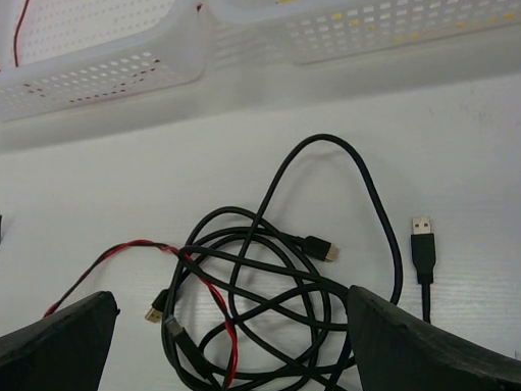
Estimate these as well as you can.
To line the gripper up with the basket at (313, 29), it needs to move 5.5 cm to the right.
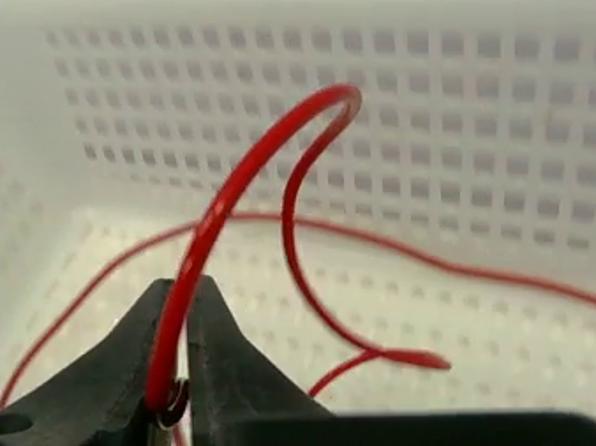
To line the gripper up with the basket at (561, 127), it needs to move 11.2 cm to the right.
